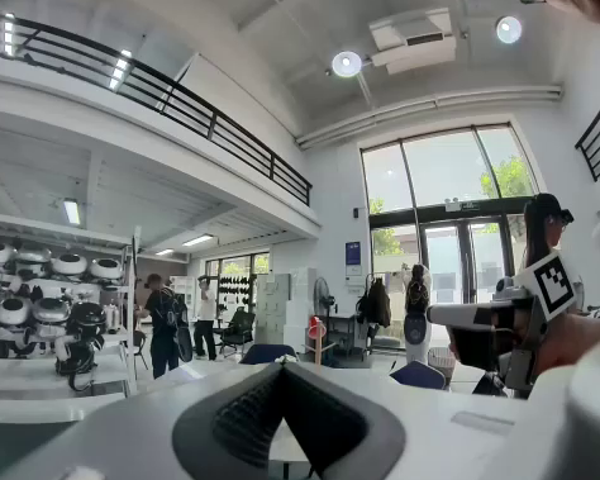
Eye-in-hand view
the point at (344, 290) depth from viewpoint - 3.6 m
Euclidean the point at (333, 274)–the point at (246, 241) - 2.8 m
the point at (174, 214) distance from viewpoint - 3.4 m
